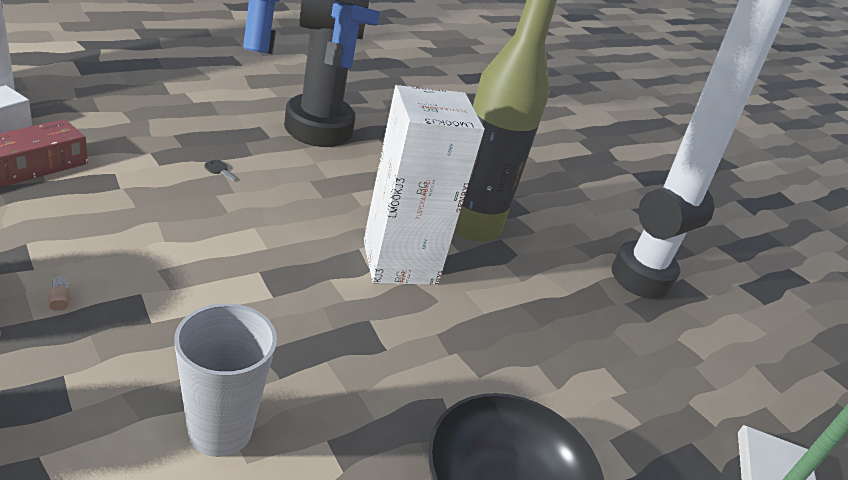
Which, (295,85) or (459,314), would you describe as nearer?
(459,314)

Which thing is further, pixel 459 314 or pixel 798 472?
pixel 459 314

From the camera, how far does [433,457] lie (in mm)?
546

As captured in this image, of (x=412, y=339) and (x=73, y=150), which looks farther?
(x=73, y=150)

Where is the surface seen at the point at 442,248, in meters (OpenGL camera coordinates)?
(0.019, -0.009, -0.724)

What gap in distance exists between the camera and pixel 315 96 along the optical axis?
0.905 m

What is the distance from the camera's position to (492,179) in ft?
2.574

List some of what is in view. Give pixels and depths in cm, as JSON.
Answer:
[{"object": "box", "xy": [420, 184], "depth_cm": 66.8}, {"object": "plug", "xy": [59, 294], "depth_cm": 61.5}]

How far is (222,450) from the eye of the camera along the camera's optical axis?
533mm

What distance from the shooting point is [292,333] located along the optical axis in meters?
0.655

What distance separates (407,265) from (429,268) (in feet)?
0.081

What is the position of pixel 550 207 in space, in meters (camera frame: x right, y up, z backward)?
(0.167, 0.043, -0.933)

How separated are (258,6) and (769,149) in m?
1.070

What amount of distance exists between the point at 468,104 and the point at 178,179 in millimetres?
354

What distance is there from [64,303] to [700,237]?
2.521 ft

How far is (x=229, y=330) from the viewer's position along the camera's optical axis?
1.744 feet

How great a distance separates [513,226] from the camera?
2.880 feet

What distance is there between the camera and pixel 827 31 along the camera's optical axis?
6.703ft
